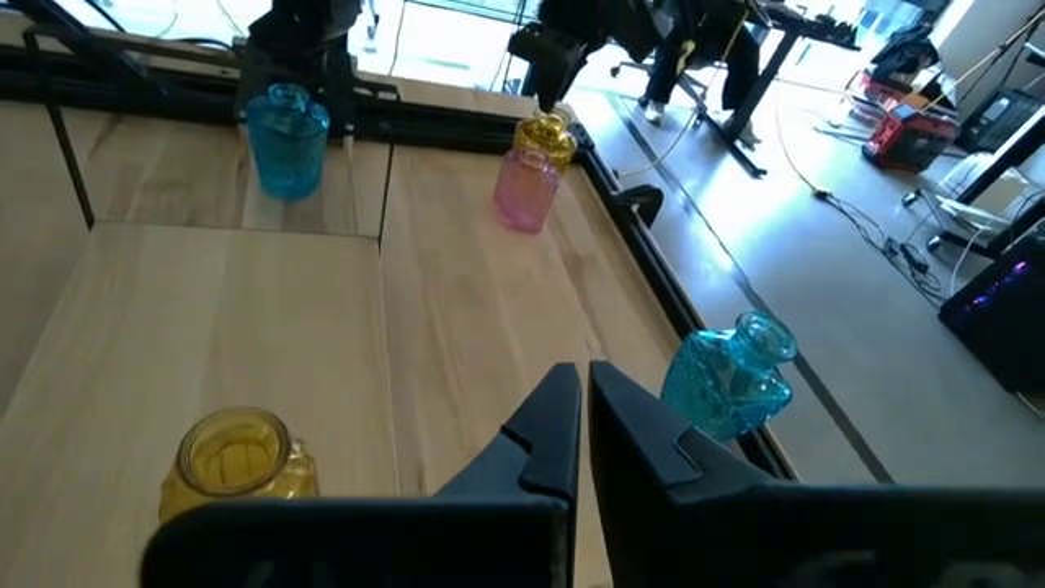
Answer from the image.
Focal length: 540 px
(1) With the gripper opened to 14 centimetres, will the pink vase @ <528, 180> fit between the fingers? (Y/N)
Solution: Y.
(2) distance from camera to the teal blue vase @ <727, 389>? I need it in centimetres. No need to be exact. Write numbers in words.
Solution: Thirty-nine centimetres.
